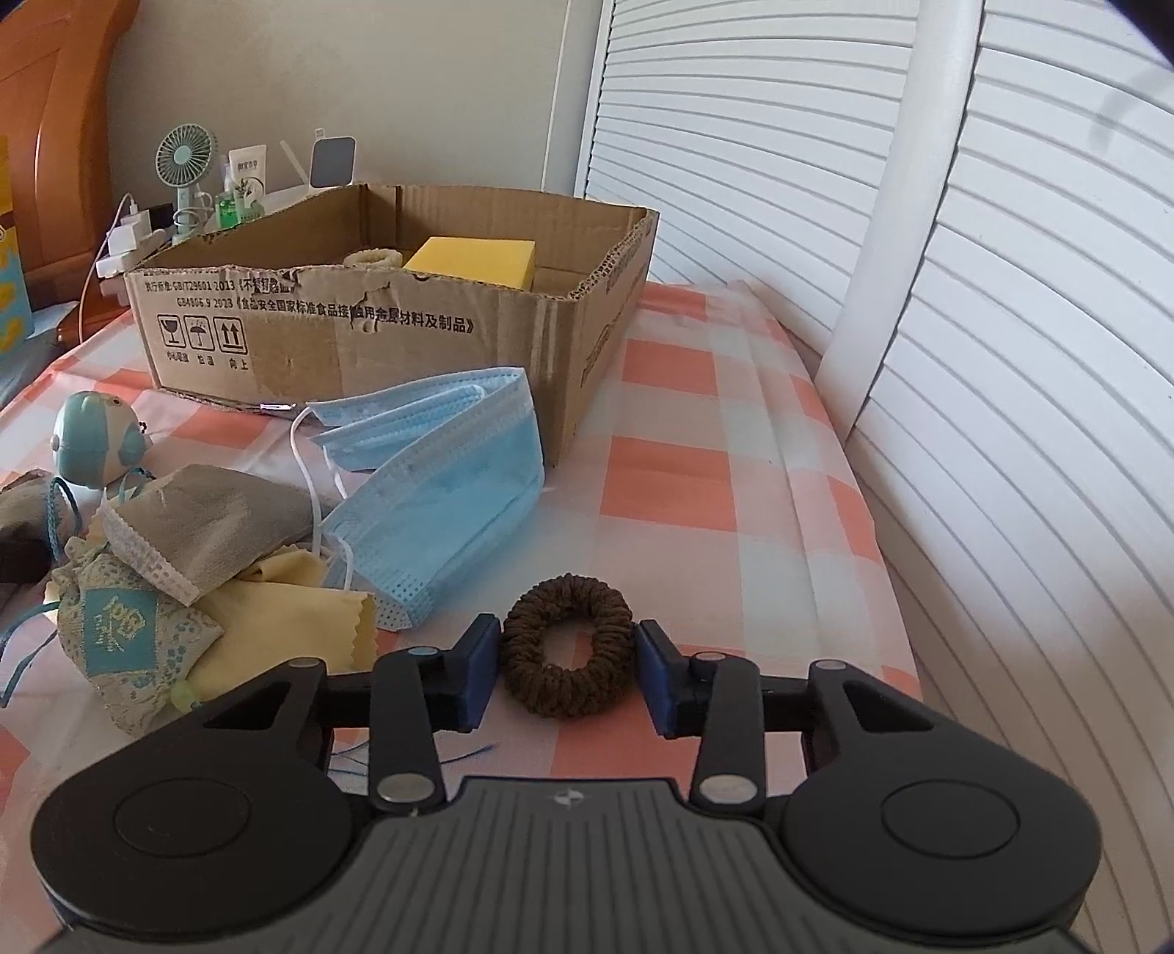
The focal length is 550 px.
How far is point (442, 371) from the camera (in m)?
0.20
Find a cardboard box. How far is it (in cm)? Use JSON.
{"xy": [250, 316], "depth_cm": 20.6}
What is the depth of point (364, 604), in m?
0.15
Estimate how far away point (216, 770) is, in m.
0.05
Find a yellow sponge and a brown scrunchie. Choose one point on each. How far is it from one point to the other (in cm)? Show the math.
Yellow sponge: pixel (483, 260), depth ≈ 28.9 cm
Brown scrunchie: pixel (548, 690), depth ≈ 13.7 cm
Gap across the image ≈ 19.3 cm
Depth gap = 28.9 - 13.7 = 15.2 cm
Distance = √(gap across the image² + depth gap²) = √(19.3² + 15.2²) = 24.6 cm
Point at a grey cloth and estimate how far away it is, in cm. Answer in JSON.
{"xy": [197, 525], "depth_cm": 14.6}
